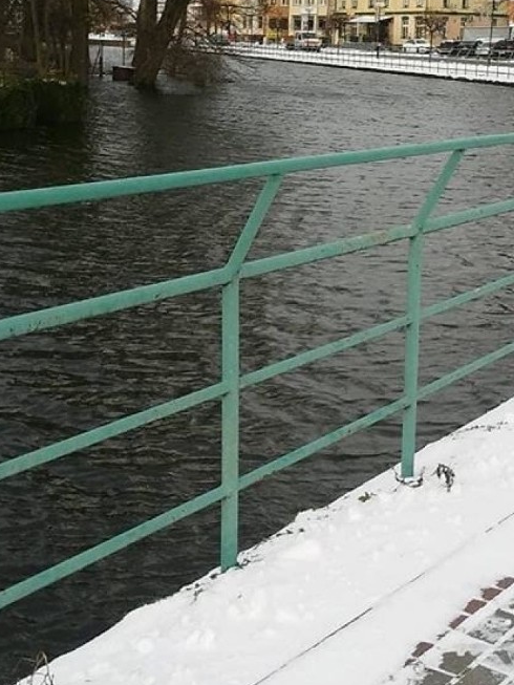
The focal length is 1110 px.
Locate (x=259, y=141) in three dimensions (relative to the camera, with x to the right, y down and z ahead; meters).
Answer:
(0.06, -4.61, 25.08)

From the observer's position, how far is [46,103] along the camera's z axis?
1018 inches

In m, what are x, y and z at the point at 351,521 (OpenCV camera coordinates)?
(0.34, 0.65, 4.09)

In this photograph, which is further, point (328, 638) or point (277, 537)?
point (277, 537)

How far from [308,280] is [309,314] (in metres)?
1.17

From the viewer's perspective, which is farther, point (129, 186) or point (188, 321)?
point (188, 321)

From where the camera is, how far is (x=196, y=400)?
331 centimetres

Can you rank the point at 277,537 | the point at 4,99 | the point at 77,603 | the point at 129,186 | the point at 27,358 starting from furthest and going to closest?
1. the point at 4,99
2. the point at 27,358
3. the point at 77,603
4. the point at 277,537
5. the point at 129,186

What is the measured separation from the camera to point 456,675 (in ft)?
10.1

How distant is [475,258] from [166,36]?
3004 cm

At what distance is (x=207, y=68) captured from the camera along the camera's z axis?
40.3 meters

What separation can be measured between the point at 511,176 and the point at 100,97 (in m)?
20.2

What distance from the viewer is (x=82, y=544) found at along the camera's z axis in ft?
18.1

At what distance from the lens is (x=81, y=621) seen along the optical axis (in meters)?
4.87

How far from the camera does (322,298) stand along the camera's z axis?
32.9ft

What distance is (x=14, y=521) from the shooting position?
18.9ft

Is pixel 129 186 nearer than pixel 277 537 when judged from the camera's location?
Yes

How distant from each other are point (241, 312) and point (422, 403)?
2.56 meters

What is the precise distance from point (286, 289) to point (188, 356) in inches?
86.2

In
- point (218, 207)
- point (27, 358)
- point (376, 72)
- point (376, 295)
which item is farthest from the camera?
point (376, 72)

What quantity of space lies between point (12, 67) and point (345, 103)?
11.7 m

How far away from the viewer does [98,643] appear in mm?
3326

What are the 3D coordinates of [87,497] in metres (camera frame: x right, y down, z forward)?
(-0.91, 0.83, 6.04)
